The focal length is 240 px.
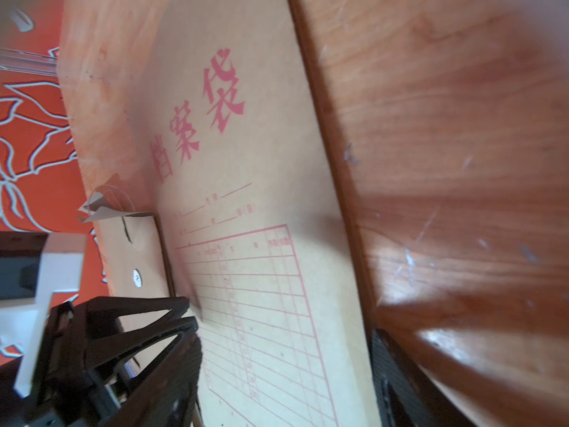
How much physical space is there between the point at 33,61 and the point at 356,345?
0.900 meters

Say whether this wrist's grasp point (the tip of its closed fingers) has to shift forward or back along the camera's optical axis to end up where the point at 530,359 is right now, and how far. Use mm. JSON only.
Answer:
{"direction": "back", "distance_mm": 28}

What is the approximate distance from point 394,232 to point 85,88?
0.533m

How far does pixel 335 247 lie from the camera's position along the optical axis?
10.7cm

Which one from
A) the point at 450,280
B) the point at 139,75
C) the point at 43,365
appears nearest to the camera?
the point at 450,280

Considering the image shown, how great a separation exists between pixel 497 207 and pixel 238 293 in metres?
0.152

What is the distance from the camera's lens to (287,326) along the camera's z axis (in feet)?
0.463

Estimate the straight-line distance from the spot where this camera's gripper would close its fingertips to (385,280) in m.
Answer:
0.045

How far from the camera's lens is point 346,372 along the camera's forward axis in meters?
0.117

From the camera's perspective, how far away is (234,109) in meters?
0.136

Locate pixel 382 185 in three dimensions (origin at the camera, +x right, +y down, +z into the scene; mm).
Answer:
(36, -9, 87)

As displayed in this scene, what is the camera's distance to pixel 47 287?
0.161m

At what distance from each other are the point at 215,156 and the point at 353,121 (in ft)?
0.330

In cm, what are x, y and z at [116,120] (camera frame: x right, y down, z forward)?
(-21.7, -11.3, 30.8)

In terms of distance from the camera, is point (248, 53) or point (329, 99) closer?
point (329, 99)

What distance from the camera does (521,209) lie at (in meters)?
0.063

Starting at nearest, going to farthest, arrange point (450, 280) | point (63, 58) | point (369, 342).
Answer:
point (450, 280) < point (369, 342) < point (63, 58)

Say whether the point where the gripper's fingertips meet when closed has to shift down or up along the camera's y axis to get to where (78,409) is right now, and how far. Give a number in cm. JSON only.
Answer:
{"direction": "down", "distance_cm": 7.5}

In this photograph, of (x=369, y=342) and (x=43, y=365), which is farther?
(x=43, y=365)

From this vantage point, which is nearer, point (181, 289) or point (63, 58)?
point (181, 289)

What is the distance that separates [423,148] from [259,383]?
18.1cm

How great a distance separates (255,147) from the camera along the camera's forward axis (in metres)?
0.130

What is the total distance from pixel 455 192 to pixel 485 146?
0.014m

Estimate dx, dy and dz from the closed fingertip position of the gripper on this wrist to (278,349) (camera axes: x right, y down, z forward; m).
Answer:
(-0.005, 0.031, 0.056)

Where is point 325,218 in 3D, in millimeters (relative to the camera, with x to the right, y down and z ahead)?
(19, 2, 107)

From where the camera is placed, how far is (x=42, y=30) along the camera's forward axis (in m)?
0.490

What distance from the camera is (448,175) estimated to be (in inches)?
2.85
